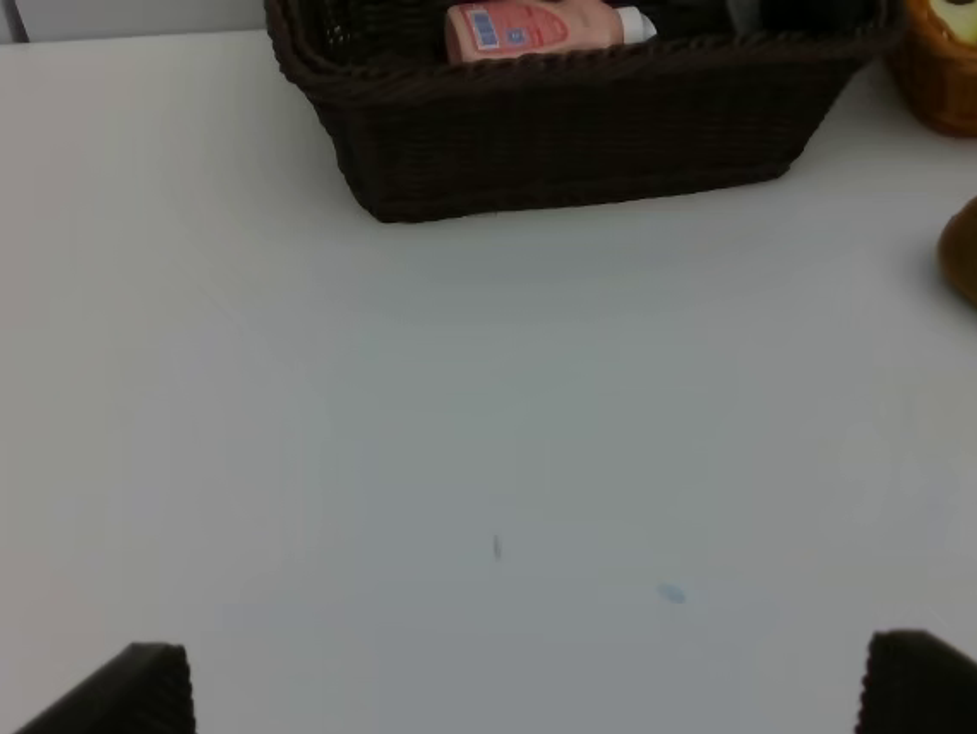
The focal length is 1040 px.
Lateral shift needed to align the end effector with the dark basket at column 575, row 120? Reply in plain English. That's 1.4 in right.
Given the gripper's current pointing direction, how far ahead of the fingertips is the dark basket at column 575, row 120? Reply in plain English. 16.2 in or so.
